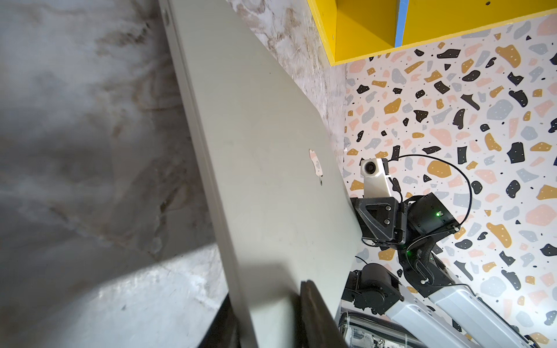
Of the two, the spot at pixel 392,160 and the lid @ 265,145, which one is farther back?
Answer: spot at pixel 392,160
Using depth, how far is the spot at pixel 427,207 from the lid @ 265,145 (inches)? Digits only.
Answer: 14.6
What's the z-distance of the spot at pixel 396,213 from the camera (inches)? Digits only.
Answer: 13.1
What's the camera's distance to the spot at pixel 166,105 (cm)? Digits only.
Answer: 10.8
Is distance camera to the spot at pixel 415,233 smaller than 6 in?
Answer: no
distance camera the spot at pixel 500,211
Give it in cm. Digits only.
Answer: 58.2
